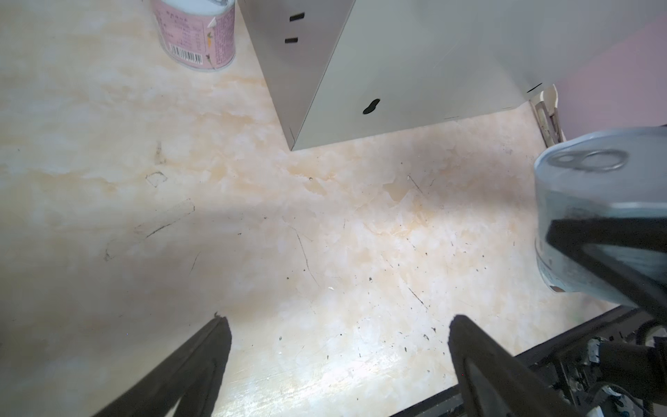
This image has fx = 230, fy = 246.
To face the grey metal box near 448,59 head-on, the hand should translate 0.107 meters right and 0.098 meters up.
To reach the pink can near 195,23, the hand has to go left.
To aim directly at the pink can near 195,23, the end effector must shift, in its own camera frame, up.
The axial distance from the jaws to the grey metal box near 448,59 is 0.189 meters.
